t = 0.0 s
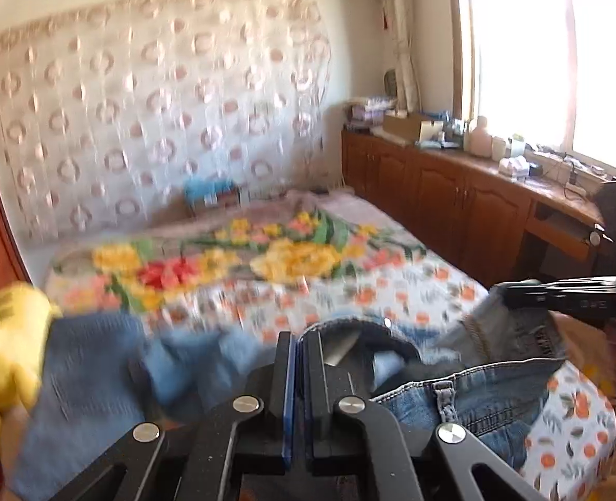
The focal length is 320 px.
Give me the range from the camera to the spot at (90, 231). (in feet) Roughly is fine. 6 feet
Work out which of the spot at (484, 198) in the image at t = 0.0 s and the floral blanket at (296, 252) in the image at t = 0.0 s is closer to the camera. the floral blanket at (296, 252) in the image at t = 0.0 s
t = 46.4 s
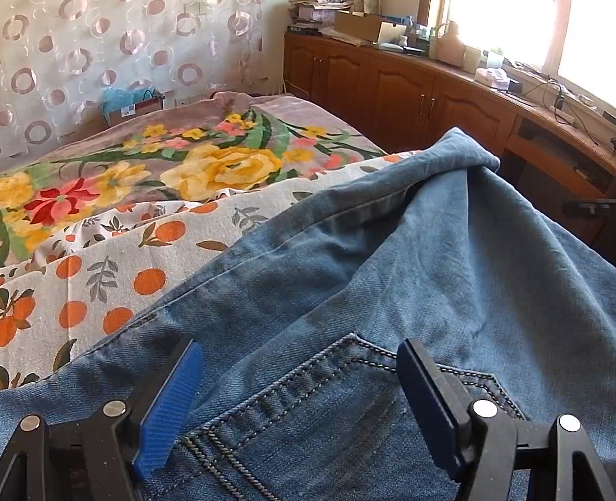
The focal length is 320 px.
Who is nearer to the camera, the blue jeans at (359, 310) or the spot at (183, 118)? the blue jeans at (359, 310)
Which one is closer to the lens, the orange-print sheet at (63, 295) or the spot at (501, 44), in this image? the orange-print sheet at (63, 295)
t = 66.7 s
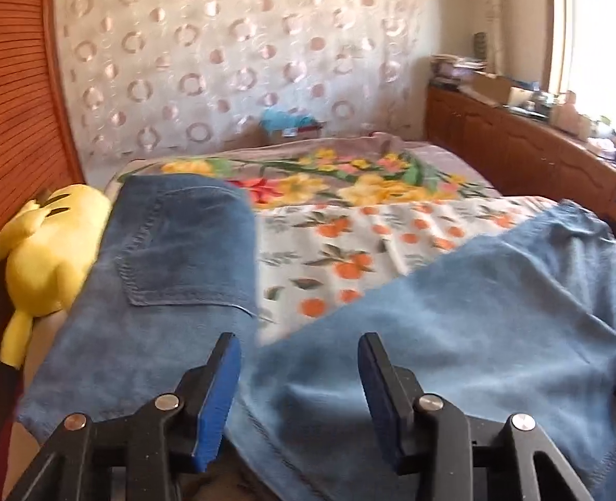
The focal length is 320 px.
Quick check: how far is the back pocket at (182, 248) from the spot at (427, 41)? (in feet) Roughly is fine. 7 feet
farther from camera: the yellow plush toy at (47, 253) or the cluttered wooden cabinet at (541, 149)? the cluttered wooden cabinet
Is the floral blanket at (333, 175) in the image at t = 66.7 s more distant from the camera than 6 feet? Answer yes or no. no
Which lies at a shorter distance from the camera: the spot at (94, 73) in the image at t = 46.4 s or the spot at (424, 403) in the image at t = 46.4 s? the spot at (424, 403) in the image at t = 46.4 s
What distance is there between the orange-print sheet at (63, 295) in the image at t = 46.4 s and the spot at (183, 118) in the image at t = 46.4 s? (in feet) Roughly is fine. 3 feet
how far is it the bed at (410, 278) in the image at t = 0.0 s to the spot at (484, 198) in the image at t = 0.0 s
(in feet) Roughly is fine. 4 feet
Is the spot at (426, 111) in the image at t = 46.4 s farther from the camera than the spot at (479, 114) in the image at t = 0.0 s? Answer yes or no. no
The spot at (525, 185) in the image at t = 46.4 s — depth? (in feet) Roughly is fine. 4 feet
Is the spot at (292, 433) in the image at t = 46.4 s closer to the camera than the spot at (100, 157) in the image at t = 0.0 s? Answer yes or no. yes
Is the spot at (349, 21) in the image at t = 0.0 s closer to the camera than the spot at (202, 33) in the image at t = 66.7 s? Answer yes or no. no
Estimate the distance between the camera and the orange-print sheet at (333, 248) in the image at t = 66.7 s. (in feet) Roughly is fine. 1 foot
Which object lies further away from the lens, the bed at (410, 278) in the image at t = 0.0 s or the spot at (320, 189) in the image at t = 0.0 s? the spot at (320, 189) in the image at t = 0.0 s
